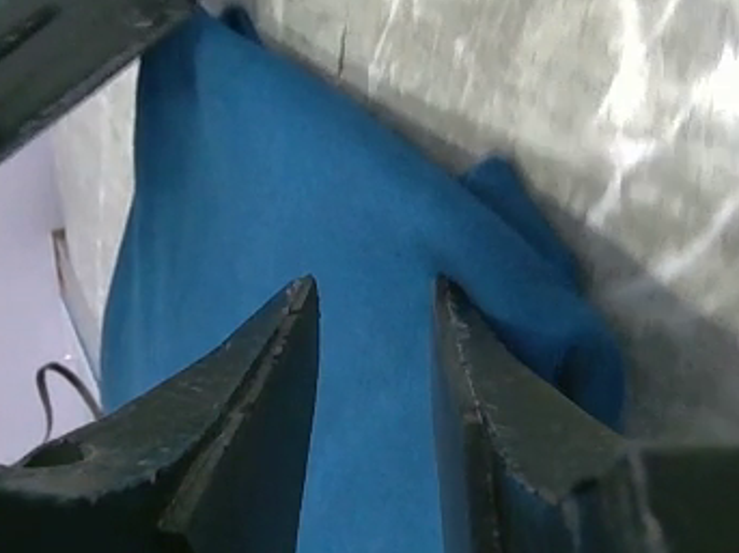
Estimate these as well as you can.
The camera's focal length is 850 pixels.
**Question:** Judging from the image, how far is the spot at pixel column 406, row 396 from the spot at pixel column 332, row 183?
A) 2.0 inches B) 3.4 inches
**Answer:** A

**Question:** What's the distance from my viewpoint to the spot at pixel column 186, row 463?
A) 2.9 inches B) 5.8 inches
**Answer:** A

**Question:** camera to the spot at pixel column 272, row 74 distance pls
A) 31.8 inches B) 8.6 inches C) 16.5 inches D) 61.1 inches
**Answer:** B

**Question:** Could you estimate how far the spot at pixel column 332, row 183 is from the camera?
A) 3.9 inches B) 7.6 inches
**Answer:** B

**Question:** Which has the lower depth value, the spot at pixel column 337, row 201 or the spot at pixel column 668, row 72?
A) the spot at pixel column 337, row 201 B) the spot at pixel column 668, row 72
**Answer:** B

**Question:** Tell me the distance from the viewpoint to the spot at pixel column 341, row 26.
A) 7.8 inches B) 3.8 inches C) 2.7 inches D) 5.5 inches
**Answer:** A

